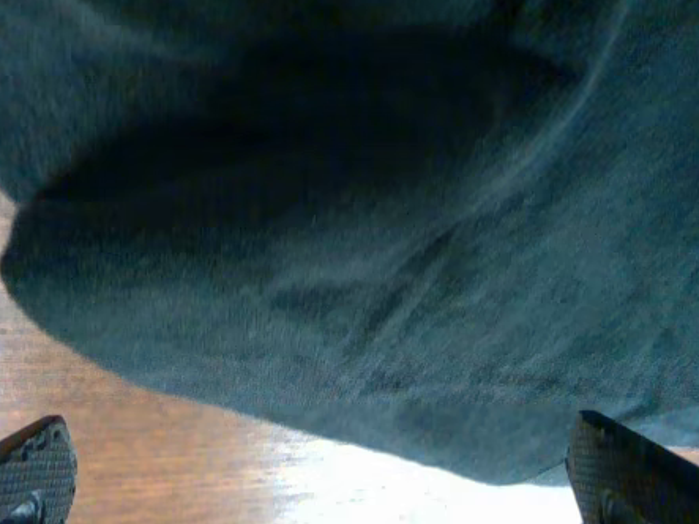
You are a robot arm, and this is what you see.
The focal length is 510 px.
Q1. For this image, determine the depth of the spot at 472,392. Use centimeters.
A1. 13.8

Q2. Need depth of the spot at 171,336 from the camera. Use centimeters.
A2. 9.8

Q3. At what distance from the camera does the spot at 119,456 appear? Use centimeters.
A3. 12.7

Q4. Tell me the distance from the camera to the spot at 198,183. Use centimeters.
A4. 8.9

